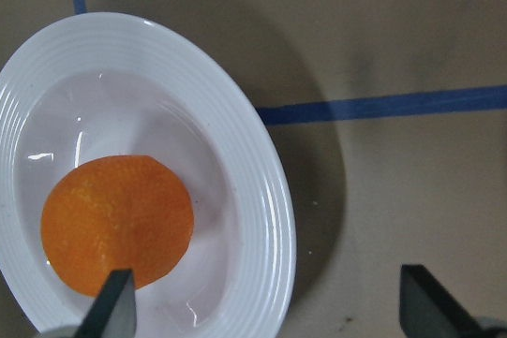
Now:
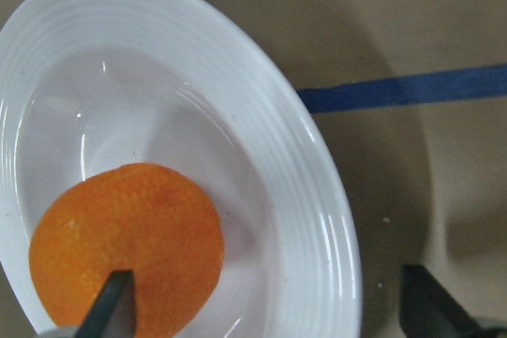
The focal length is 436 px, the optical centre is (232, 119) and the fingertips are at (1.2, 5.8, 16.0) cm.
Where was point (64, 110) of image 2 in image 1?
[63, 116]
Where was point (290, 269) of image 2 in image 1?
[247, 236]
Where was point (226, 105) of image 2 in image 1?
[203, 115]
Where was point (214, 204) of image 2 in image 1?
[187, 190]
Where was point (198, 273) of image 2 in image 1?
[174, 233]
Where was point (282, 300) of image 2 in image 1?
[239, 261]
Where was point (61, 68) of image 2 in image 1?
[65, 84]
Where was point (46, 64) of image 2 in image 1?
[52, 80]
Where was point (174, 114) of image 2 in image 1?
[157, 121]
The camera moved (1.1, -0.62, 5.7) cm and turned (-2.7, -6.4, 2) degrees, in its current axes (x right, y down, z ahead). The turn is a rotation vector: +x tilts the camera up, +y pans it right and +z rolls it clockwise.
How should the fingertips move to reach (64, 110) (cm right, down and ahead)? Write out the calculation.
Same point in image 1: (63, 116)
Lens distortion: small
With the camera's turn undone = (63, 116) rotated by (2.7, 6.4, -2) degrees = (116, 101)
Shift in x = 116 - 64 = 52 px
Pixels from centre = 116 - 232 = -116 px
Depth = (focal length * move right - pixels from centre * move ahead) / shift = (436 * 1.1 - (-116) * 5.7) / 52 = (479.6 - (-661.2)) / 52 = 1140.8 / 52 = 21.9 cm
Right of the camera = (x - centre x) * depth / focal length = (64 - 232) * 21.9 / 436 = -8.4 cm
Down from the camera = (y - centre y) * depth / focal length = (110 - 119) * 21.9 / 436 = -0.5 cm
From the fingertips = (right, down, depth) - fingertips = (-8.4, -0.5, 21.9) - (1.2, 5.8, 16.0) = (-9.6, -6.3, 5.9) cm
Between the fingers? no
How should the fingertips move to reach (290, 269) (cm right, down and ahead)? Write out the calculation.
Same point in image 1: (247, 236)
Lens distortion: small
With the camera's turn undone = (247, 236) rotated by (2.7, 6.4, -2) degrees = (299, 214)
Shift in y = 214 - 269 = -55 px
Pixels from centre = 214 - 119 = 95 px
Depth = (focal length * move down - pixels from centre * move ahead) / shift = (436 * (-0.62) - 95 * 5.7) / (-55) = (-270.32 - 541.5) / (-55) = -811.82 / (-55) = 14.8 cm
Right of the camera = (x - centre x) * depth / focal length = (290 - 232) * 14.8 / 436 = 2.0 cm
Down from the camera = (y - centre y) * depth / focal length = (269 - 119) * 14.8 / 436 = 5.1 cm
From the fingertips = (right, down, depth) - fingertips = (2.0, 5.1, 14.8) - (1.2, 5.8, 16.0) = (0.8, -0.7, -1.2) cm
Between the fingers? yes
